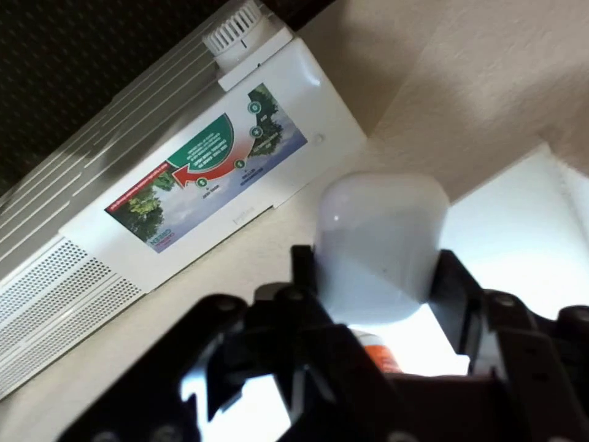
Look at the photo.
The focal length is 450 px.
### I need to know which is nearer the camera, the whitish airpod case at x=380, y=245 or the radiator at x=246, y=166. Answer in a sentence.
The whitish airpod case sits closer.

### please estimate depth for the point at x=245, y=283
Answer in a sentence.
It's 0.433m away.

### So how far away from us is the point at x=240, y=245 in this picture? Tell me briefly.
0.486m, roughly.

### The point at x=586, y=69 — depth? Tell me briefly.
Close to 0.358m.

### Is the separation between the point at x=416, y=60 and the camera under 0.3m?
Nope

### From this vantage point, how far off is the point at x=221, y=212? Tell me briefly.
About 0.485m.

### how far away is the point at x=112, y=321 from the camera in this shot
Answer in a sentence.
Its depth is about 0.539m.

### What's the 3D distance the whitish airpod case at x=380, y=245 to the radiator at x=246, y=166? Tell me briefly.
Roughly 0.329m in a straight line.

